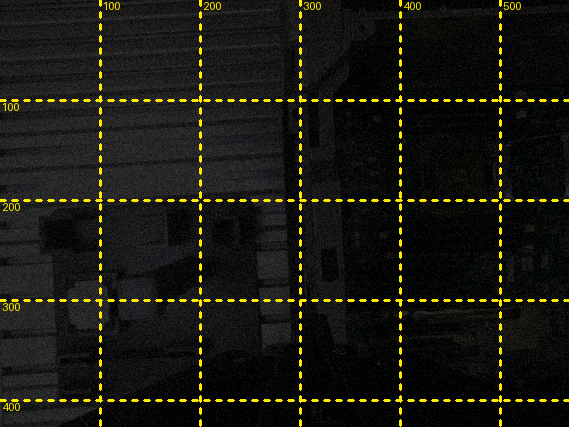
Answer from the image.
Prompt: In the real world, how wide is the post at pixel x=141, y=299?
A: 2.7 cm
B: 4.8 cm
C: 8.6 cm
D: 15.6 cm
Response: A

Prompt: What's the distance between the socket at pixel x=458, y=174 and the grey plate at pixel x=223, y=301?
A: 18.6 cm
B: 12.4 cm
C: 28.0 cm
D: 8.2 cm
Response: C

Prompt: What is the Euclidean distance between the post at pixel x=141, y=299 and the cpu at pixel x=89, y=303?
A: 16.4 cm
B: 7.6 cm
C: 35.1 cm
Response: A

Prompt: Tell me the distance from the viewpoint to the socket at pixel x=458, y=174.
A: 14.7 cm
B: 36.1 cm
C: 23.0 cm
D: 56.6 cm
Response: B

